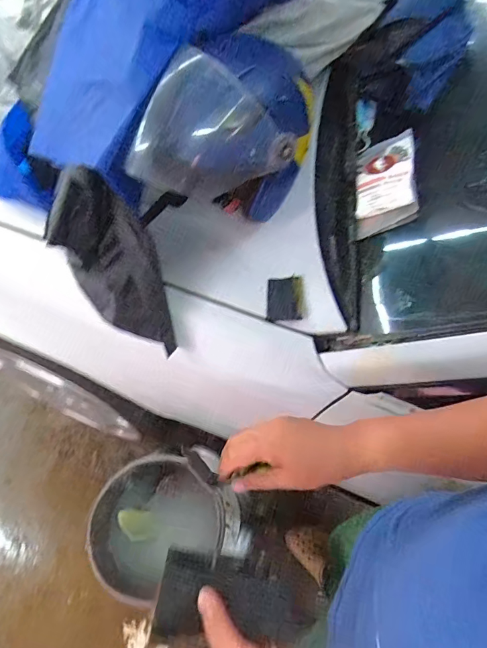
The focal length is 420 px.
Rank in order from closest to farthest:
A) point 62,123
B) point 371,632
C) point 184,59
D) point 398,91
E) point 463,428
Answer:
point 371,632
point 463,428
point 184,59
point 62,123
point 398,91

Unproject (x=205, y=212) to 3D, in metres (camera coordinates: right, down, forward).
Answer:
(-0.063, -0.192, 0.734)

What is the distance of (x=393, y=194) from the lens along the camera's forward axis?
67.1 centimetres

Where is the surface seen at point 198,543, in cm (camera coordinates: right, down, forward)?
(-8.3, 40.9, 78.6)

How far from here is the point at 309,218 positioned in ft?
2.22

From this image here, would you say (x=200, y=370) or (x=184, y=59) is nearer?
(x=184, y=59)

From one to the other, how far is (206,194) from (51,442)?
1090mm

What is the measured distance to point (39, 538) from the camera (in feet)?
4.19

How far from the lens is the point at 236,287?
71.9 cm

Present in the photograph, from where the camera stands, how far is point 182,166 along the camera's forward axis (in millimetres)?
687

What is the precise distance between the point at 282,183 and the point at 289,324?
0.719 feet

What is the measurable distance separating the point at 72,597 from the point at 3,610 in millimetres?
169

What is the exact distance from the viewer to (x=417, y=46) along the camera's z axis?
681mm

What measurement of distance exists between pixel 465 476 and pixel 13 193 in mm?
835

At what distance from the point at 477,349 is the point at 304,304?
253mm

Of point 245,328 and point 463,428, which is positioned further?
point 245,328

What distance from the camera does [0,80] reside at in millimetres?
919

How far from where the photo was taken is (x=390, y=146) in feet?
2.37

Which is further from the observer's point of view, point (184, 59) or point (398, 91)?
point (398, 91)

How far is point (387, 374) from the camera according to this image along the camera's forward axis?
604 millimetres

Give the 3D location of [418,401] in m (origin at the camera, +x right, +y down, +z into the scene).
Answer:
(0.257, 0.114, 0.608)

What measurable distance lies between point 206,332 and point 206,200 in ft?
0.75

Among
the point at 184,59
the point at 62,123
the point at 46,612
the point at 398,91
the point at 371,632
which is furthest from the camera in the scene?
the point at 46,612
